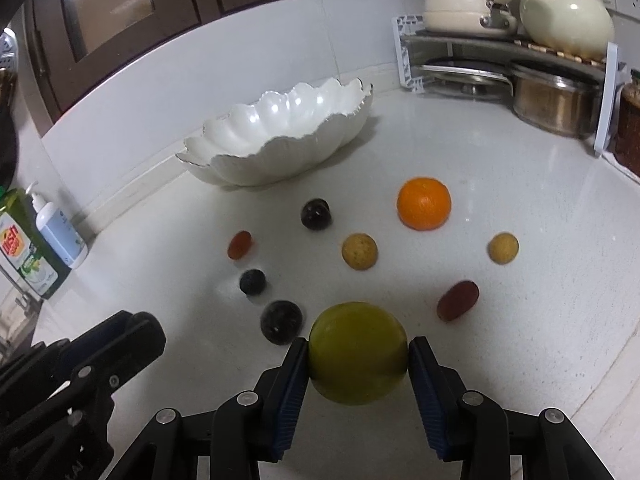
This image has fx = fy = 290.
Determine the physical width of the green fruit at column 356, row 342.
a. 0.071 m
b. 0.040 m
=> b.
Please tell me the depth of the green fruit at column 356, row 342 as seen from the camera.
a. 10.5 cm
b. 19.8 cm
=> a.
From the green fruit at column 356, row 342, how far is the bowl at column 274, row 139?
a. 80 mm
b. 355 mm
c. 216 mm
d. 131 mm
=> c.
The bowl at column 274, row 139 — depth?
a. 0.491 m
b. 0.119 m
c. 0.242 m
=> c.
